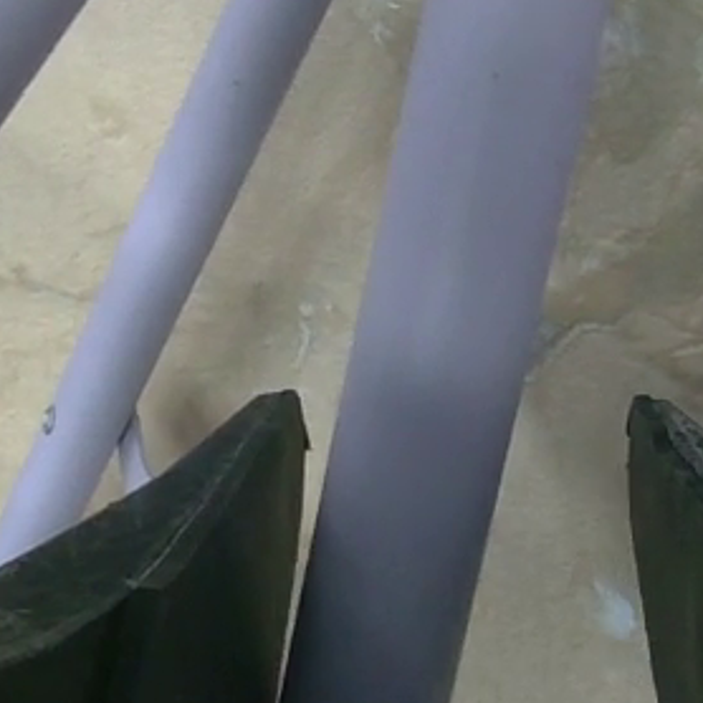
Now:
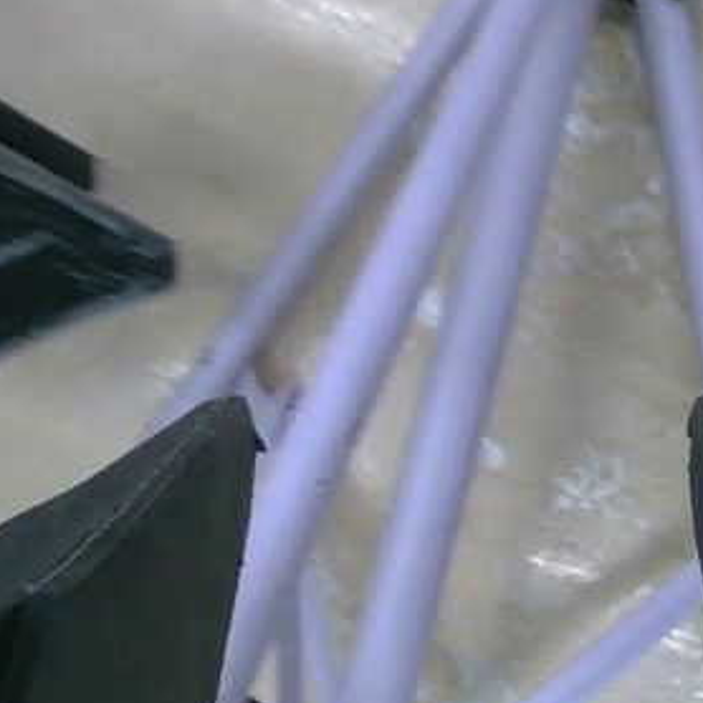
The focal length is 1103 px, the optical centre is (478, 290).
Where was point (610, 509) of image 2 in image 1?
out of view
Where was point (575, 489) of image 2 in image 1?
out of view
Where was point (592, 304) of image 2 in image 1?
out of view
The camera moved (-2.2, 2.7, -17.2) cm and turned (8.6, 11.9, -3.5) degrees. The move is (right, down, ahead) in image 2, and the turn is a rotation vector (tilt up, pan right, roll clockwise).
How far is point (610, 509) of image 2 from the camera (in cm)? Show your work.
Same point in image 1: out of view, so can't triangulate
Estimated depth ≈ 33.0 cm
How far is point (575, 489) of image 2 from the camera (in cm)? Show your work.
Same point in image 1: out of view, so can't triangulate
Estimated depth ≈ 33.3 cm
